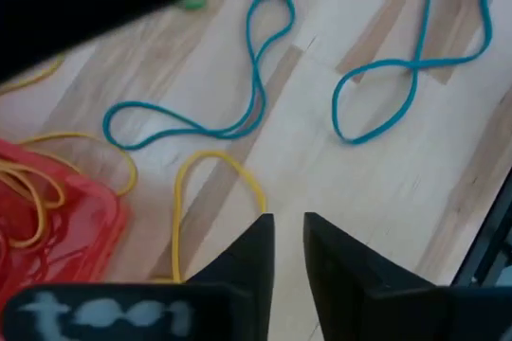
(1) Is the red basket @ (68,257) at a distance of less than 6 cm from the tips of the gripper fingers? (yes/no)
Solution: no
